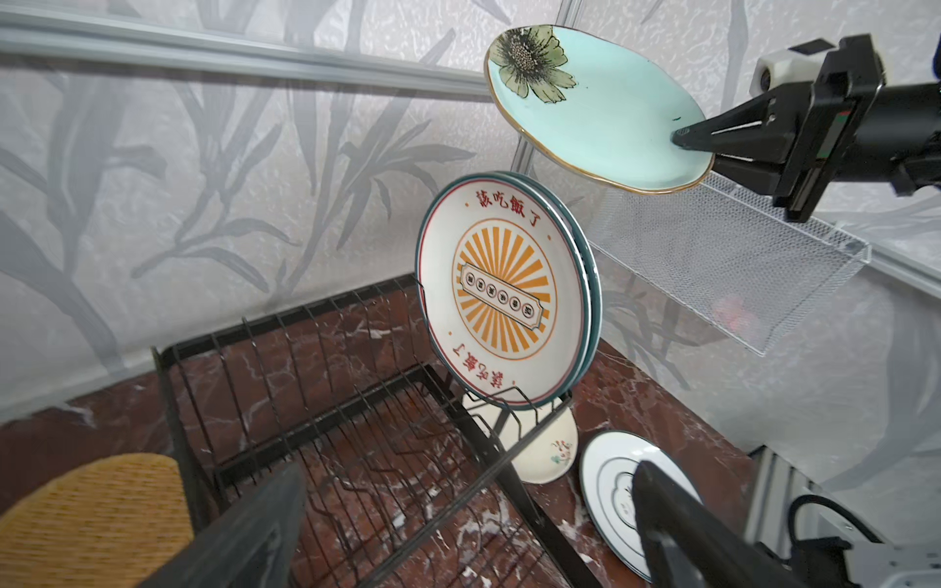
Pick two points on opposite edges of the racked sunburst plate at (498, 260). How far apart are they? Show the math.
True size: about 19.4 cm
Edge pixels: (483, 174), (525, 408)
Size in pixels = sqrt((525 - 483)^2 + (408 - 174)^2) = 238 px
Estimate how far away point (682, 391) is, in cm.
73.3
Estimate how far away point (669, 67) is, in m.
0.591
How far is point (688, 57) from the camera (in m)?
0.569
